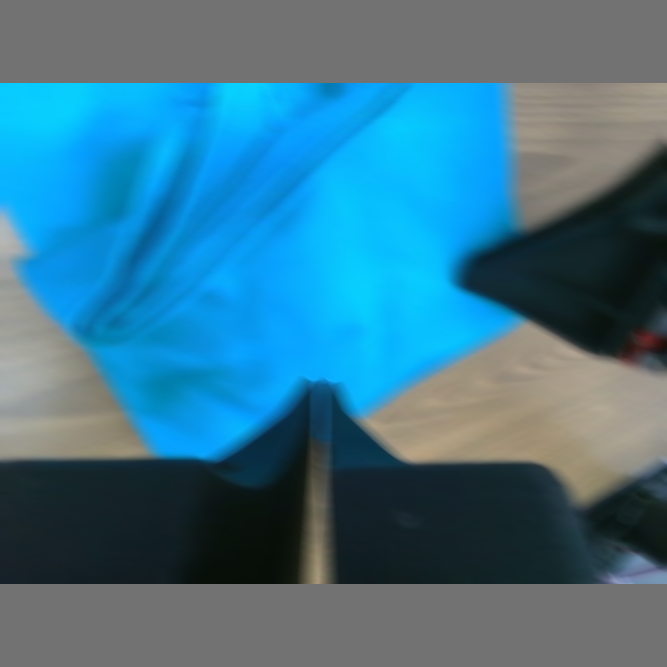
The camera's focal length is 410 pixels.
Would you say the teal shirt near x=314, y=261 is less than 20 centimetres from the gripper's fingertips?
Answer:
Yep.
